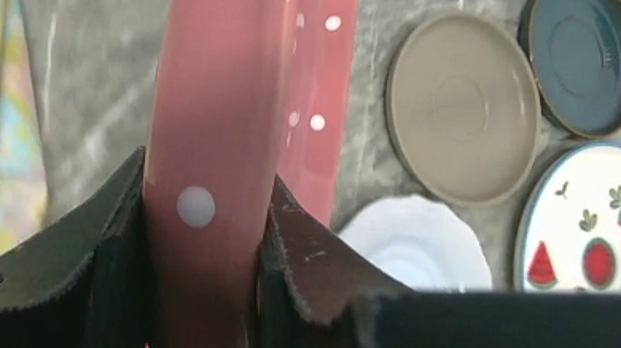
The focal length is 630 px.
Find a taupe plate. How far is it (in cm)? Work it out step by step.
Pixel: (462, 94)
Edge pixels: (463, 13), (463, 204)
Apparent size = 204 - 13 = 191 px
Physical size ≈ 13.9 cm
Depth = focal length * physical size / apparent size = 630 * 13.9 / 191 = 45.8 cm
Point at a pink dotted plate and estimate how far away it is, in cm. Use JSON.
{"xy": [250, 107], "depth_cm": 10.2}
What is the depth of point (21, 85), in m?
0.32
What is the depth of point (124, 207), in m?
0.11
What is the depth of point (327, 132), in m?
0.27
